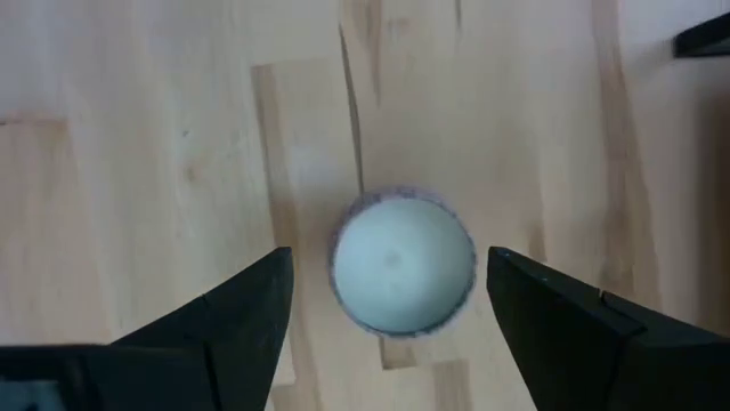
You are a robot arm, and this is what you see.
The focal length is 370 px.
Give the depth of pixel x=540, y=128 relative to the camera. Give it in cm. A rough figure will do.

18 cm

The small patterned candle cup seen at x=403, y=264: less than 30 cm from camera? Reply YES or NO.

YES

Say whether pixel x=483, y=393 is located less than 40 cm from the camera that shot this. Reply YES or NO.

YES

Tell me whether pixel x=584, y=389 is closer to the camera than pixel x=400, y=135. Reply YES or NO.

YES

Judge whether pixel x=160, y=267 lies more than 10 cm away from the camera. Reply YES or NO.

YES

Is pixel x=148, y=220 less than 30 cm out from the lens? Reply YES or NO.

YES

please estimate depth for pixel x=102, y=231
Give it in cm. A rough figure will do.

17 cm

